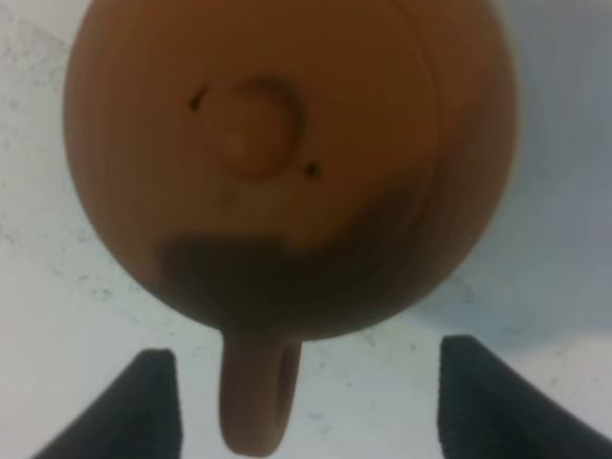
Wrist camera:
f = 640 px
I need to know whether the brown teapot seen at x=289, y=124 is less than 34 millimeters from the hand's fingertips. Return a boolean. false
